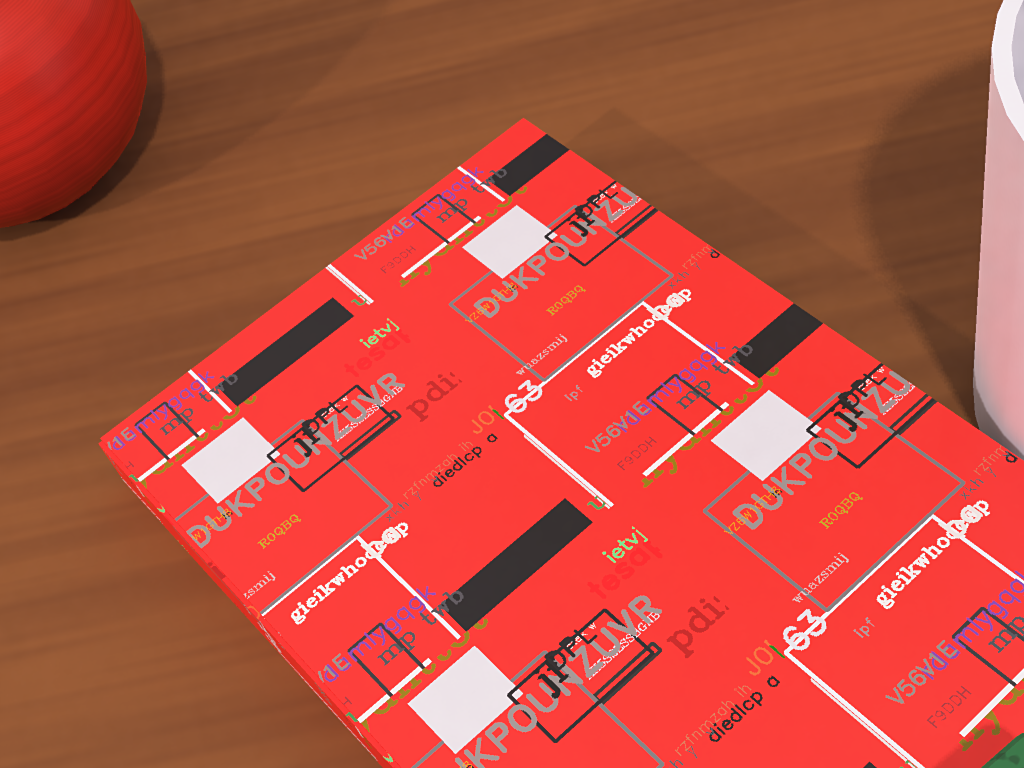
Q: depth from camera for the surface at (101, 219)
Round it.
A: Roughly 16 inches from the viewpoint.
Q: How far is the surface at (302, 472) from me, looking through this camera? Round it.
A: Maybe 13 inches.
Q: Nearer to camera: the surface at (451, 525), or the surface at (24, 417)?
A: The surface at (451, 525) is closest.
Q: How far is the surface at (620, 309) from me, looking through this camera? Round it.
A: That's 14 inches.
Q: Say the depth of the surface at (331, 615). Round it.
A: The depth is 12 inches.
